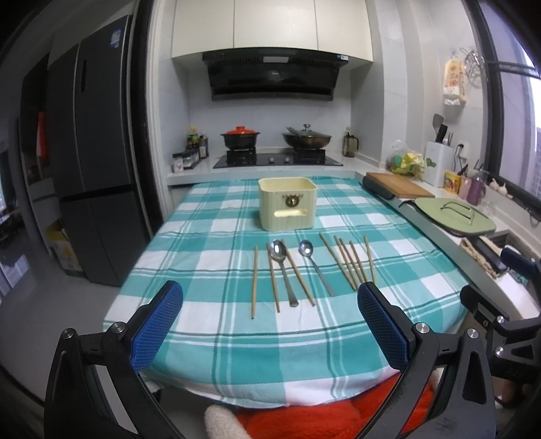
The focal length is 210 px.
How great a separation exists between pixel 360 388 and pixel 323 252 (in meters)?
0.342

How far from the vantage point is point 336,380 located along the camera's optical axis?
0.734 ft

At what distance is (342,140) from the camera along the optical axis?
4.972 feet

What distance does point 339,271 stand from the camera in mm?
443

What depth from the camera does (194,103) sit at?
1.309 metres

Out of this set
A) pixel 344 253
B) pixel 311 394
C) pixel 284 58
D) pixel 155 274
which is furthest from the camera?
pixel 284 58

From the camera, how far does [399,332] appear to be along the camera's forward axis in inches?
2.54

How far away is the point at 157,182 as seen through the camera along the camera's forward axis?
0.944 metres

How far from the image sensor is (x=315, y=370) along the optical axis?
0.241 m

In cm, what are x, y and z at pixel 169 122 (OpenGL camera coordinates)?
(-56.1, 57.5, -99.0)

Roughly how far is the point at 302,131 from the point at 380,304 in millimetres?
1281

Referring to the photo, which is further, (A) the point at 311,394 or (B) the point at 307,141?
(B) the point at 307,141

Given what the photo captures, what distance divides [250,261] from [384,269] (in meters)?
0.322

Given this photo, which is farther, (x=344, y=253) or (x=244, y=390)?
(x=344, y=253)

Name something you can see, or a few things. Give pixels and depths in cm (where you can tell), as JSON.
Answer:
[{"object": "dark fridge", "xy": [91, 168]}, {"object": "stove", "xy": [277, 158], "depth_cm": 126.9}, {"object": "teal checked tablecloth", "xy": [216, 344], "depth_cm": 28.2}, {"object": "orange garment", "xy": [321, 419]}, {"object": "cream utensil holder", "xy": [287, 203], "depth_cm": 56.6}]

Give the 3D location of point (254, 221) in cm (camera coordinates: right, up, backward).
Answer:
(-4.6, 0.8, -66.1)

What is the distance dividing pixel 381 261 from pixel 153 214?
1076 mm

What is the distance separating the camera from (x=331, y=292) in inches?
15.24
